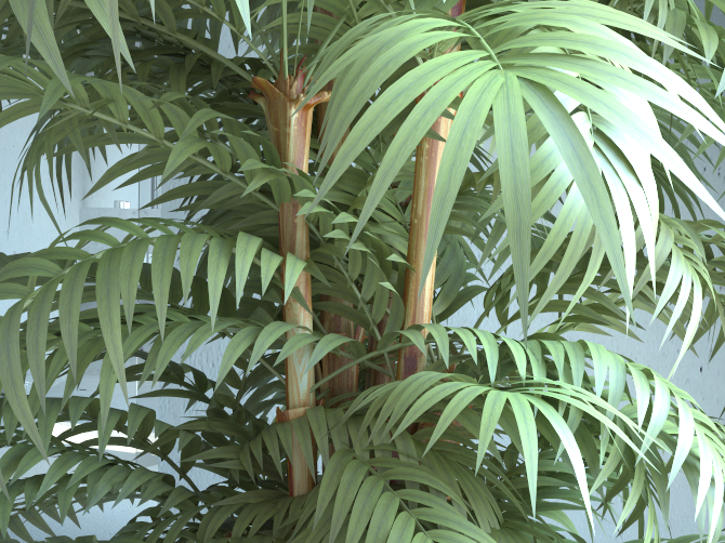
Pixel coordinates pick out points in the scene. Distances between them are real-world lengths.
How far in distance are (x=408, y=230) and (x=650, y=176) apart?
36 centimetres

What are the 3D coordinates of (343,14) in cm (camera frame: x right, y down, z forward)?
(-1, -20, 74)

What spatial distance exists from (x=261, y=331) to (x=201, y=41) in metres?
0.25

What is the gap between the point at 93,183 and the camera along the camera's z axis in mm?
1871

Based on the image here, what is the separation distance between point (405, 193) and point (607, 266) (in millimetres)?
187

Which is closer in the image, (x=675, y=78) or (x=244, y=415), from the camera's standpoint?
(x=675, y=78)

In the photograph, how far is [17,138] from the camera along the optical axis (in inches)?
73.5

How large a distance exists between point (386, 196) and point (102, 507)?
51cm

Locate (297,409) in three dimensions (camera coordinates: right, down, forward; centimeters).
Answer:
(-5, 11, 75)

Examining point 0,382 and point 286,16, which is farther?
point 286,16

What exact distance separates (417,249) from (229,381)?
0.69ft

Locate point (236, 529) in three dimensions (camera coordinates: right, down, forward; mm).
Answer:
(-96, 198, 739)

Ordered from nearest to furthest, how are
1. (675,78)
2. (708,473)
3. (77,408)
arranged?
(675,78) → (708,473) → (77,408)

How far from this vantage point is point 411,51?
0.38m

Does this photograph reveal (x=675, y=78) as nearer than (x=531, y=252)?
Yes

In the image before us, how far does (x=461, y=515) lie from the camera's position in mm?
653

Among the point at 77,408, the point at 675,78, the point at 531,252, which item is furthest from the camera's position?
the point at 531,252

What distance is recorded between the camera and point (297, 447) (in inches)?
30.0

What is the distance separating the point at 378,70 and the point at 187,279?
293 mm

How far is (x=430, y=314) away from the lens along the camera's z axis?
2.49ft

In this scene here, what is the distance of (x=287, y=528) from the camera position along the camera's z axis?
713mm

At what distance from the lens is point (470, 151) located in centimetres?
31

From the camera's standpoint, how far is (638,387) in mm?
624
